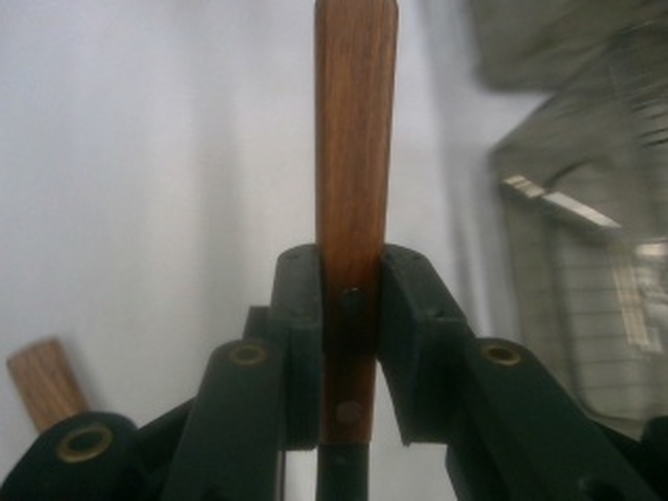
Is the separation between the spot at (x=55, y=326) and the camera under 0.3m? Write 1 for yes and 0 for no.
1

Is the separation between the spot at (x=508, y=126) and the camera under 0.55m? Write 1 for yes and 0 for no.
1

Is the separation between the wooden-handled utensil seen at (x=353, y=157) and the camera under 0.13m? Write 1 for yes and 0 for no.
1

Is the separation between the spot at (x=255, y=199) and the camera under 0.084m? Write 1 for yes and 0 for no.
0

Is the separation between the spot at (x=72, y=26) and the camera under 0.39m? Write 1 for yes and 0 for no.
1

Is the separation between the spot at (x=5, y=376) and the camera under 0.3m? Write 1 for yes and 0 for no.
1

